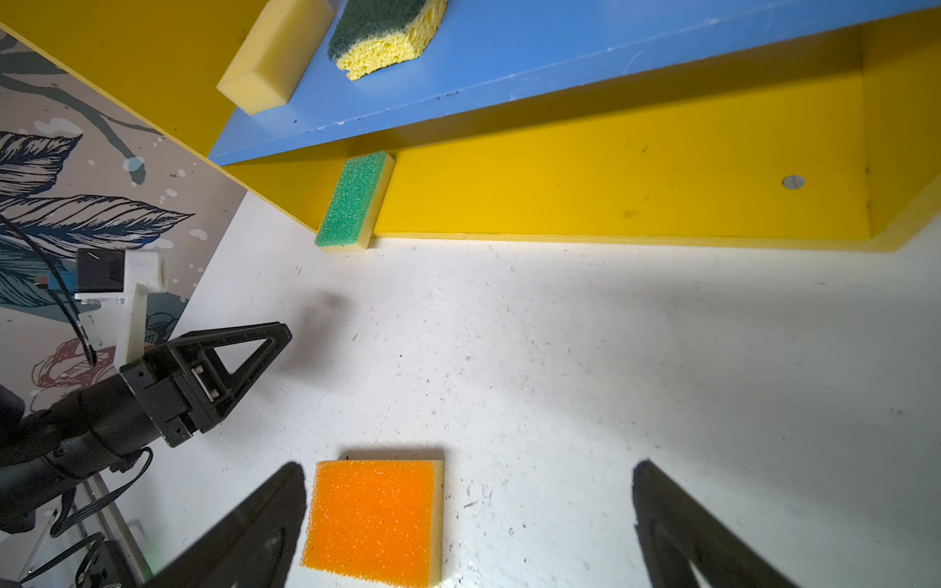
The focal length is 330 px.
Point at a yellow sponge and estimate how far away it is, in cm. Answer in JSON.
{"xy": [266, 70], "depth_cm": 25.7}
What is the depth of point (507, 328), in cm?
26.4
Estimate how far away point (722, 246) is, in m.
0.211
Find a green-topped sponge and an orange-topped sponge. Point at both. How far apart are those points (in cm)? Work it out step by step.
Green-topped sponge: at (344, 233), depth: about 36.4 cm
Orange-topped sponge: at (374, 529), depth: about 23.4 cm
Offset across the image: about 22.7 cm
Depth offset = 36.4 - 23.4 = 13.0 cm
Distance = sqrt(offset across the image^2 + depth offset^2) = sqrt(22.7^2 + 13.0^2) = 26.2 cm
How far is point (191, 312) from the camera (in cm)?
55.1
